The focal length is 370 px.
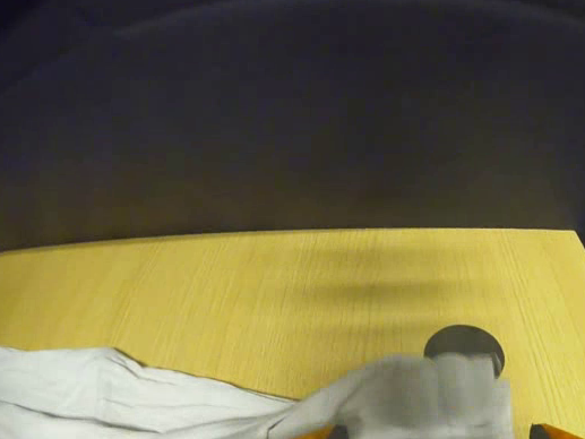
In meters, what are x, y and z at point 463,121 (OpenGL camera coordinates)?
(0.117, 0.086, -0.237)

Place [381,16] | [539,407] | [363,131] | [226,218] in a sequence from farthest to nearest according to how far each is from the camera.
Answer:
1. [226,218]
2. [363,131]
3. [381,16]
4. [539,407]

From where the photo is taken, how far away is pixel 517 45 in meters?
0.19

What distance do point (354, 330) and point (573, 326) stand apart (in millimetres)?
168

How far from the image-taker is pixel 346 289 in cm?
27.1

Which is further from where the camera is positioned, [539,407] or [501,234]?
[501,234]

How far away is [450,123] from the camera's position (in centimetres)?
24.1

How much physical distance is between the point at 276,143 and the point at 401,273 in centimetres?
15.4

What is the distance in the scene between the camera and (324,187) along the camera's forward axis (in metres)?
0.30

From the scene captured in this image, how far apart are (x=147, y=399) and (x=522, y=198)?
34.8 centimetres

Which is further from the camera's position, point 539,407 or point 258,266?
point 258,266

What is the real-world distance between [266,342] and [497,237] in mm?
230

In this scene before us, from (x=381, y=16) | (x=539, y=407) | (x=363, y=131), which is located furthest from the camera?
(x=363, y=131)

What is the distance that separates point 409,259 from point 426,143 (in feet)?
0.36

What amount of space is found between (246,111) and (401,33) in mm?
127

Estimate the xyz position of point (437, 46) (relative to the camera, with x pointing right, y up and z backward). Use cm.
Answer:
(8.2, 13.8, -20.9)

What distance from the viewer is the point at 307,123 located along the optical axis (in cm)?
26.8

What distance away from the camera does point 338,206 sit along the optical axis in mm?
313

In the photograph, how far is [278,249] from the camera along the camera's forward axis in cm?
32.8

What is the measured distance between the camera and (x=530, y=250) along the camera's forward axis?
0.898ft

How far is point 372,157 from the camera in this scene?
0.28 metres

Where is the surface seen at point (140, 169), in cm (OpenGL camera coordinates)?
(-14.7, 5.7, -31.7)
